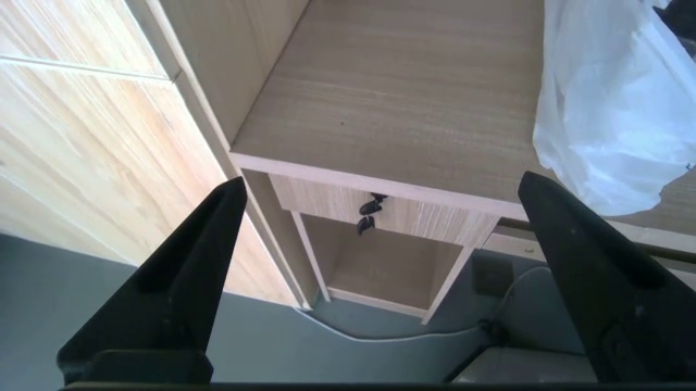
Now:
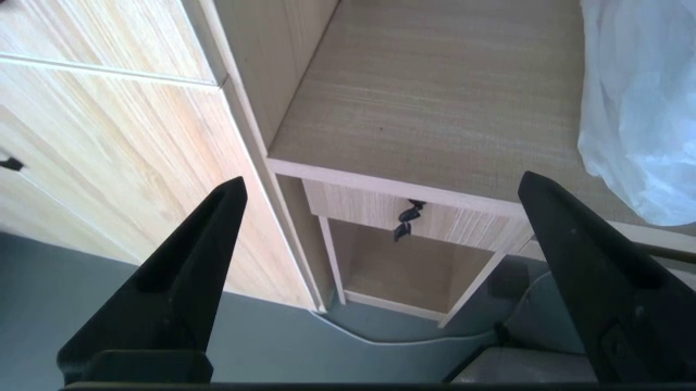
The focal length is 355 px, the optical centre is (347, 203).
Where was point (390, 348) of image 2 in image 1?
[374, 344]
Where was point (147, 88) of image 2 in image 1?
[104, 83]
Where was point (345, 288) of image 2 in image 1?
[328, 285]
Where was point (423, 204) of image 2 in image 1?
[384, 197]
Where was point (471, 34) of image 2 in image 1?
[438, 31]
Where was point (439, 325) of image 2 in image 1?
[422, 321]
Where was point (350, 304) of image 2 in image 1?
[335, 301]
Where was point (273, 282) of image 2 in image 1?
[254, 279]
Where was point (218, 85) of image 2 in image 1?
[170, 79]
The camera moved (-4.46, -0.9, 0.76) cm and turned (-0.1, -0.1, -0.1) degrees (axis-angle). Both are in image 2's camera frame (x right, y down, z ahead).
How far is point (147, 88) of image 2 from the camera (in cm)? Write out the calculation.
In image 1: (104, 83)
Lens distortion: small
Without the rotation = (104, 83) rotated by (0.1, 0.1, 0.1) degrees = (105, 82)
Disparity in x = 105 - 147 = -42 px
Pixels from centre = 105 - 347 = -242 px
Depth = (focal length * move right - pixels from centre * move ahead) / disparity = (355 * (-4.46) - (-242) * 0.76) / (-42) = (-1583.3 - (-183.92)) / (-42) = -1399.38 / (-42) = 33.3 cm
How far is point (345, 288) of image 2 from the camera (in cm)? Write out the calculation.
In image 1: (328, 285)
Lens distortion: small
Without the rotation = (328, 285) rotated by (0.1, 0.1, 0.1) degrees = (328, 284)
Disparity in x = 328 - 345 = -17 px
Pixels from centre = 328 - 347 = -19 px
Depth = (focal length * move right - pixels from centre * move ahead) / disparity = (355 * (-4.46) - (-19) * 0.76) / (-17) = (-1583.3 - (-14.44)) / (-17) = -1568.86 / (-17) = 92.3 cm
